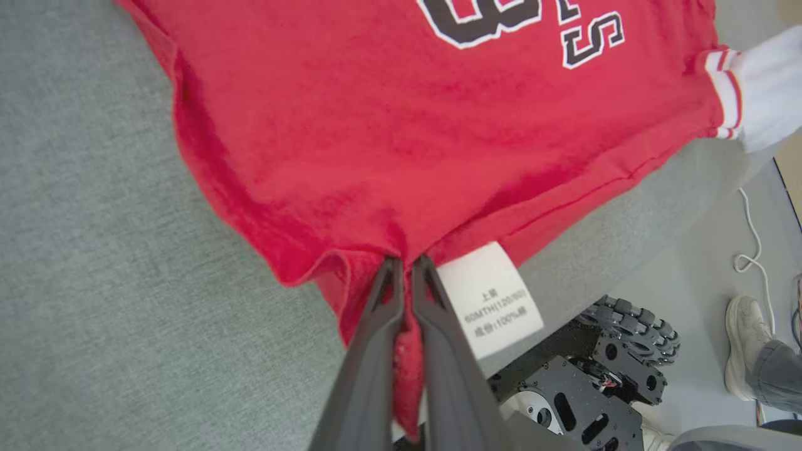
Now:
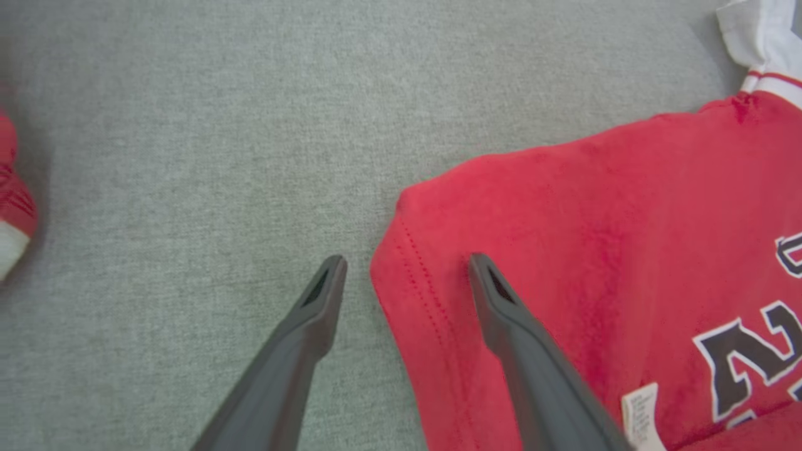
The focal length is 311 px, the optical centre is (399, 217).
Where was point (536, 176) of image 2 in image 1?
out of view
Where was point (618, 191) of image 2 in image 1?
out of view
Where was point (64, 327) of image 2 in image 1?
out of view
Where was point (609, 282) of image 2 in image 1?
[379, 31]
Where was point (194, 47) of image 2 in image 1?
out of view
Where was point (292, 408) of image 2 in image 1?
on the gripper
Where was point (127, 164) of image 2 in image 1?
out of view
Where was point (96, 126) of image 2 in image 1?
out of view
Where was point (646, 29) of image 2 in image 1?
out of view
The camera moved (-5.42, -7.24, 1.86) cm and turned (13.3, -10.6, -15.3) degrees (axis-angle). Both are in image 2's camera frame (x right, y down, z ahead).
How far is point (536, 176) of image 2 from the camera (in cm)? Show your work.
Same point in image 1: out of view, so can't triangulate
Depth ≈ 13.6 cm
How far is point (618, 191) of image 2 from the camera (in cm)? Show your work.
Same point in image 1: out of view, so can't triangulate
Depth ≈ 14.1 cm
